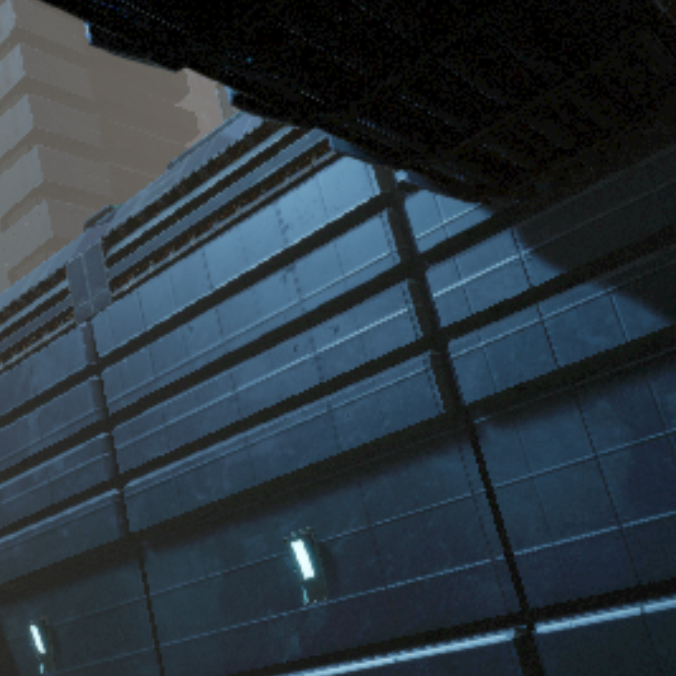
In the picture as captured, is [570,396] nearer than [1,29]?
Yes

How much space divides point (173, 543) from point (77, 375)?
3.36 m

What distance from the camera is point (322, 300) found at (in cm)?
1035

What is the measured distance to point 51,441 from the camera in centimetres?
1362

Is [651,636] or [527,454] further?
[527,454]

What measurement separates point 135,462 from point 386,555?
14.9 ft

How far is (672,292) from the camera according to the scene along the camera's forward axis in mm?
7732

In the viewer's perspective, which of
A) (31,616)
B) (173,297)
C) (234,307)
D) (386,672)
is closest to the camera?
(386,672)

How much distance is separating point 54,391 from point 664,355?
9961 mm

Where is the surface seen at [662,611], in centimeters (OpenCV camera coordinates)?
(307, 259, 755)

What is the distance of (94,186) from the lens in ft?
139

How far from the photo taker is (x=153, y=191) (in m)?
13.6

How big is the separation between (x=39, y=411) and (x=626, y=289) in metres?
10.1

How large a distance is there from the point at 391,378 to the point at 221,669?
4939 mm

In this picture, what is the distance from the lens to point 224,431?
1128cm

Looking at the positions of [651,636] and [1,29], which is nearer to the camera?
[651,636]

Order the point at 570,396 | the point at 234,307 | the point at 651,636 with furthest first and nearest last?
the point at 234,307 → the point at 570,396 → the point at 651,636

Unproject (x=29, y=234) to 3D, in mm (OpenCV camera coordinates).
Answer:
(-15046, -5037, 40085)

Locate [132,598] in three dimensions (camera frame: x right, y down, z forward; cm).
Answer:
(-313, 400, 1241)

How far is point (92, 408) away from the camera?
13031 mm

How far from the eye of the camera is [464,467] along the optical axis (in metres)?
9.17

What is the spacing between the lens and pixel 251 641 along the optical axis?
10.9 m

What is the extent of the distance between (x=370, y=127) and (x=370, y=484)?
189 inches
